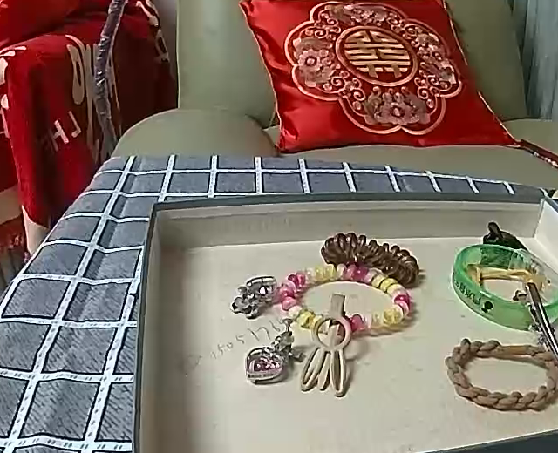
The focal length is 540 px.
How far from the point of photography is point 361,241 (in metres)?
0.31

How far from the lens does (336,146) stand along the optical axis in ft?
2.78

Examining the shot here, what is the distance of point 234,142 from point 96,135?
0.925 ft

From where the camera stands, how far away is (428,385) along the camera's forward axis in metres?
0.24

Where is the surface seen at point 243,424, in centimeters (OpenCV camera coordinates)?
(-1.5, 8.5, 21.9)

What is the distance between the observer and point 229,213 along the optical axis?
13.72 inches

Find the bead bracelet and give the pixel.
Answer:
(349, 299)

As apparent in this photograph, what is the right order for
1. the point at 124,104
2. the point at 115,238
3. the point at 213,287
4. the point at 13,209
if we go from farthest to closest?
the point at 124,104 → the point at 13,209 → the point at 115,238 → the point at 213,287

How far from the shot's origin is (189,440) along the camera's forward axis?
210 millimetres

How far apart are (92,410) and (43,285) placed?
0.365ft

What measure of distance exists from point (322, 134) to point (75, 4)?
77.3 centimetres

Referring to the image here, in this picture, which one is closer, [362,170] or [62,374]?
[62,374]

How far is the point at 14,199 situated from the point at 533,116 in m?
1.19

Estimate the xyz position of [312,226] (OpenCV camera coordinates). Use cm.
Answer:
(2.2, 0.0, 36.1)

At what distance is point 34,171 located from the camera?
2.587 feet

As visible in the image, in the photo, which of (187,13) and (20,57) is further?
(187,13)

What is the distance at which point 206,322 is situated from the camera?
0.28 m

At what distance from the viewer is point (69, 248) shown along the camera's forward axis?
347 millimetres
